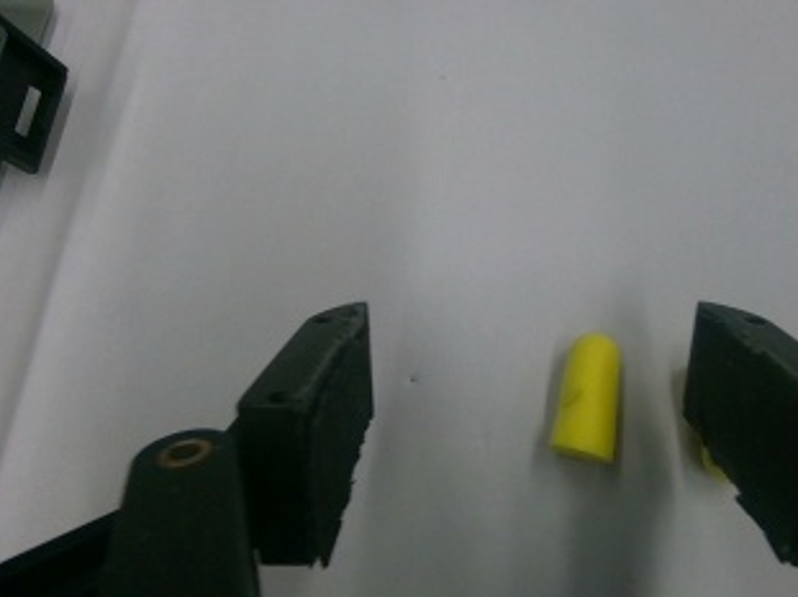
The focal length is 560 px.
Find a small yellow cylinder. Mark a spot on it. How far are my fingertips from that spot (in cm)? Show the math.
Where the fingertips would meet: at (530, 344), depth ~ 11.4 cm
Small yellow cylinder: at (586, 421), depth ~ 10.7 cm
Forward = object depth - fingertip depth = 10.7 - 11.4 = -0.7 cm
Right of the fingertips ~ 1.0 cm
Down from the fingertips ~ 1.4 cm
Distance = sqrt(forward**2 + right**2 + down**2) = sqrt((-0.7)**2 + 1.0**2 + 1.4**2) = 1.9 cm
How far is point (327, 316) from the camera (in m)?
0.09
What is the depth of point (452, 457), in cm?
11.6
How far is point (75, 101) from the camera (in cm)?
13.7
